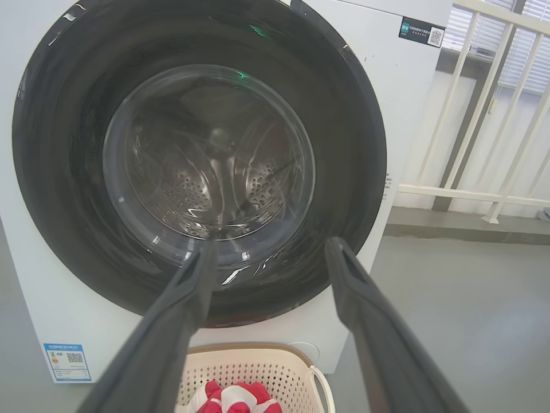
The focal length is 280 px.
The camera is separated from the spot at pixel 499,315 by 35.4 inches.
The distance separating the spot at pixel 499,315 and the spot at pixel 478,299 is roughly 3.1 inches.
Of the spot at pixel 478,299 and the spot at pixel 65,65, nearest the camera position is the spot at pixel 65,65.
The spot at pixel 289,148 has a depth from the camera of 15.4 inches.
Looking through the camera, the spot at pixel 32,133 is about 11.7 inches away.
